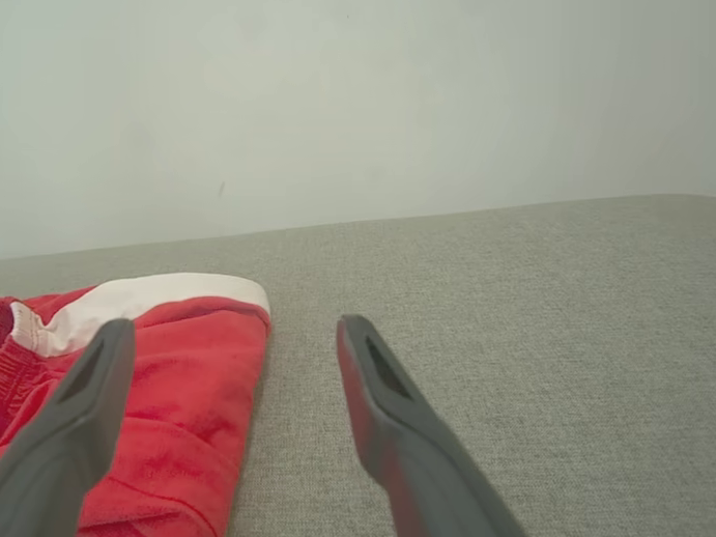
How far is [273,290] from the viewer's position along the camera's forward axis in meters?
0.346

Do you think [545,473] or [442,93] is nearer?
[545,473]

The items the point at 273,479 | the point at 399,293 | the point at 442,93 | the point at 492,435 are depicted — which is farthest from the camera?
the point at 442,93

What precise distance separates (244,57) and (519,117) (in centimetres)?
31.0

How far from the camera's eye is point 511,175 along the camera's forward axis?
0.639 m

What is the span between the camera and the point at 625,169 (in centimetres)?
64.7

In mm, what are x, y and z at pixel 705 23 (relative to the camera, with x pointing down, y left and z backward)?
(-244, -343, -593)

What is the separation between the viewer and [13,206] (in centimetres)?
59.9

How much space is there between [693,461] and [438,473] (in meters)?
0.194

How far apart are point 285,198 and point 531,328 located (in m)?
0.395

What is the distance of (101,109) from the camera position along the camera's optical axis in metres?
0.567

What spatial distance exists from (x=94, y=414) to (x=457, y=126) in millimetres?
588

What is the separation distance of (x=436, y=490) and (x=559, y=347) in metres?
0.229

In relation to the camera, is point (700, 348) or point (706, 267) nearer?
point (700, 348)

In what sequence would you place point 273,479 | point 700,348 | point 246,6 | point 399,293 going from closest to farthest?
point 273,479 < point 700,348 < point 399,293 < point 246,6

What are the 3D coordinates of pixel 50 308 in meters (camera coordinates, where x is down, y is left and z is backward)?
(0.021, 0.171, -0.256)

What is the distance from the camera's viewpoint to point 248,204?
0.626 meters

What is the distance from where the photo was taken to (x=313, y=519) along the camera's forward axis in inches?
7.53

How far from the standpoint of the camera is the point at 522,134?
623 millimetres

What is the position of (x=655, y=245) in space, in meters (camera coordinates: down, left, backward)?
(-0.014, -0.200, -0.392)

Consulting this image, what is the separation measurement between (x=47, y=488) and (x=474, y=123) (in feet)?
1.994

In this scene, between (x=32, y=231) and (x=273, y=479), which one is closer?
(x=273, y=479)

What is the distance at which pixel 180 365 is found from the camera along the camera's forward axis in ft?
0.686
